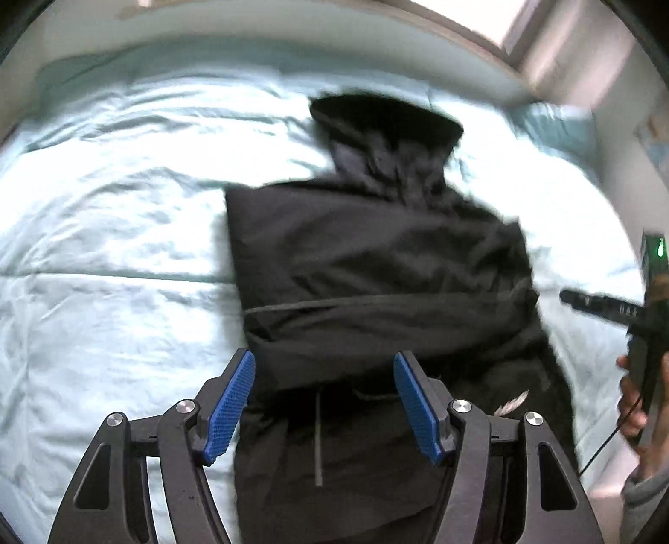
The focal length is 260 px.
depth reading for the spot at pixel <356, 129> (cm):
37.4
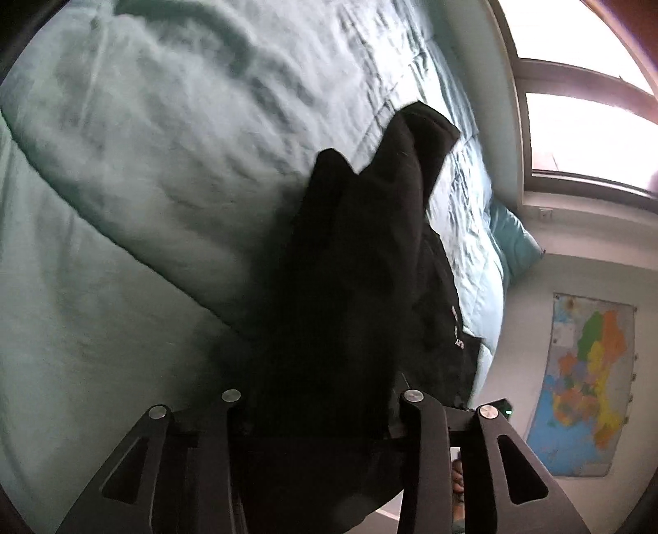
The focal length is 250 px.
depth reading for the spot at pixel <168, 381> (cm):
8.8
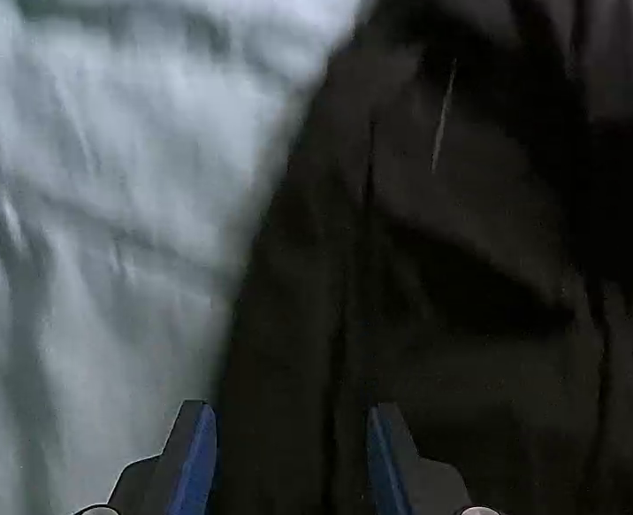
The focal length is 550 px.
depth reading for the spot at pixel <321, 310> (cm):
21.0
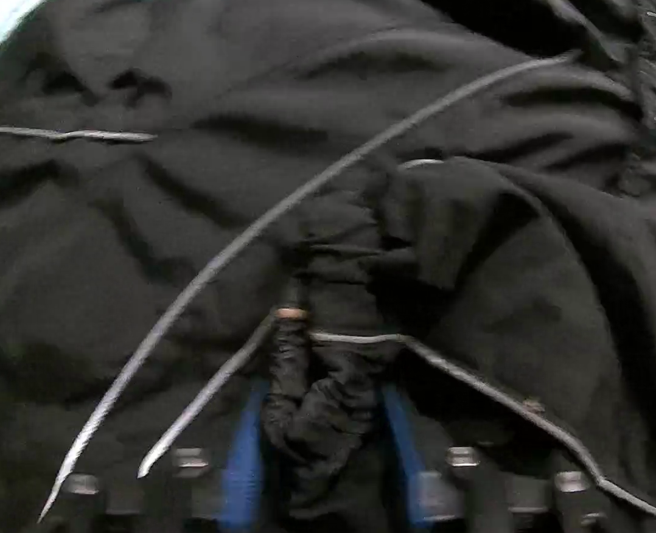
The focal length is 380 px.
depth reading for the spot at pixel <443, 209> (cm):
10.6
